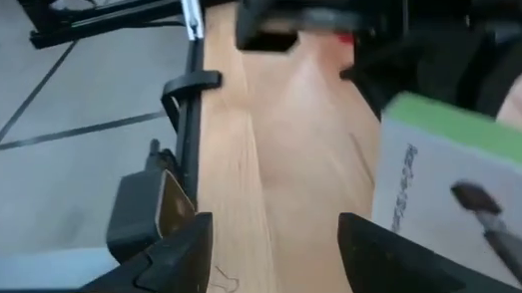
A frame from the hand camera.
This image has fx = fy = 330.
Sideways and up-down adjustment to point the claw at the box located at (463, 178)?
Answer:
2.4 in to the right, 0.7 in up
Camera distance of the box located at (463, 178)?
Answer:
4.1 in
